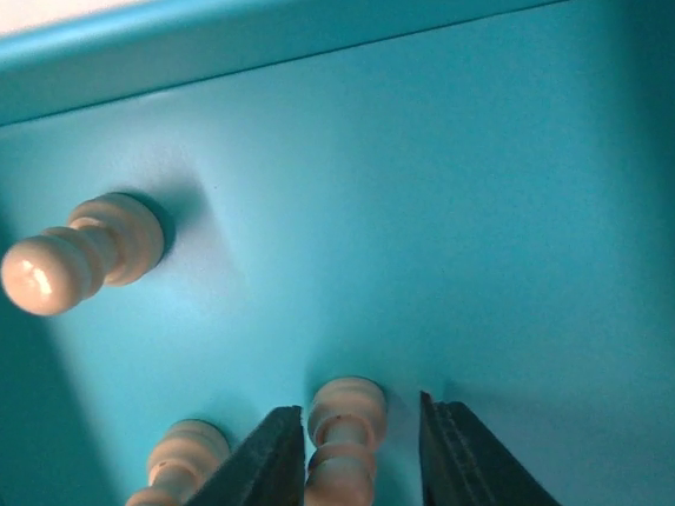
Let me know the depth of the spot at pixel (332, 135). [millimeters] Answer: 88 millimeters
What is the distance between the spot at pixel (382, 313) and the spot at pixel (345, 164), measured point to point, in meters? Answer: 0.029 meters
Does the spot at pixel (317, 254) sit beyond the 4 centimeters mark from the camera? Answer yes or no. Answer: yes
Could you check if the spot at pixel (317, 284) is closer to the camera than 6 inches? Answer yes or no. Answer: yes
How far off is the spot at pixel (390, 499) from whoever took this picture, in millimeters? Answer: 108 millimeters
